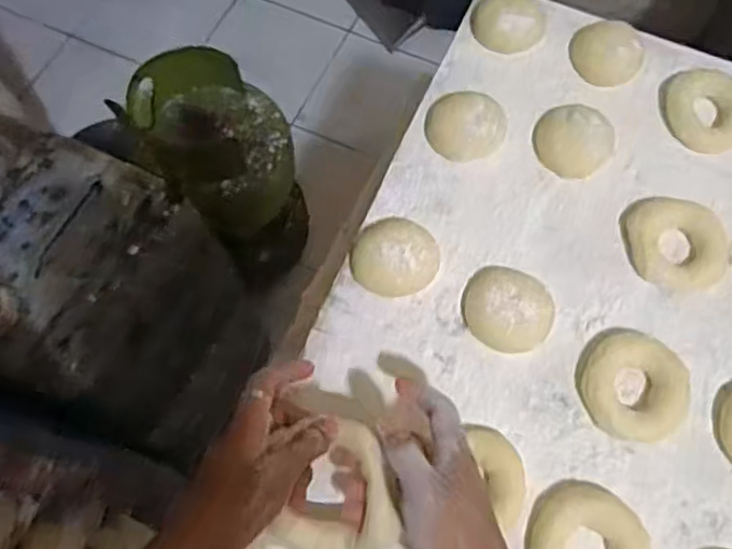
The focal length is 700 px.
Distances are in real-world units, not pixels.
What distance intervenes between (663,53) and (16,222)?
29.94 inches

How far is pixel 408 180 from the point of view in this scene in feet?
1.847

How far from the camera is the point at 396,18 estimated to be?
1.720 m

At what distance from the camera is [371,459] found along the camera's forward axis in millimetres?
426

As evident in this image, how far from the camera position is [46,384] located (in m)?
0.826

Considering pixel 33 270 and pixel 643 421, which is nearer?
pixel 643 421

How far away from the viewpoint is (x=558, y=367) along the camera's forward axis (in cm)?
50.5

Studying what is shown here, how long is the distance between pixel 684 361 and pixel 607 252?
98 millimetres

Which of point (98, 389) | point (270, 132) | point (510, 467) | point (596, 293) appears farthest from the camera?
point (270, 132)

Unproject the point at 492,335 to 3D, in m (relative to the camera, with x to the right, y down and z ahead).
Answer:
(0.092, 0.044, 0.500)

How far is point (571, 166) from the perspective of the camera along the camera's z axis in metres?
0.549

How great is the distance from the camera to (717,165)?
55.2 cm

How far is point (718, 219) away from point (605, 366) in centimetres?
15.5

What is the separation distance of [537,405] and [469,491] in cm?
13.7

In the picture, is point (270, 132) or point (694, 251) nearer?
point (694, 251)

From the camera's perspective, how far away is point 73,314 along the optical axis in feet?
2.752

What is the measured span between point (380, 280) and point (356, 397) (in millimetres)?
85

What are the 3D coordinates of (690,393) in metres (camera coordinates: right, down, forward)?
(0.232, 0.085, 0.487)

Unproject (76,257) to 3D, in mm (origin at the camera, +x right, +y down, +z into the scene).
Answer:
(-347, -21, 882)

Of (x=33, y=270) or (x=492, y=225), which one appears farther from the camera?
(x=33, y=270)

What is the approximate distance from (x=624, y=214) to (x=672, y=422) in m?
0.162

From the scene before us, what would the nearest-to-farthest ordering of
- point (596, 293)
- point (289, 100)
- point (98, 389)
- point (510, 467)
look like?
point (510, 467) < point (596, 293) < point (98, 389) < point (289, 100)

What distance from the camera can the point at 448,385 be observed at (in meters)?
0.505
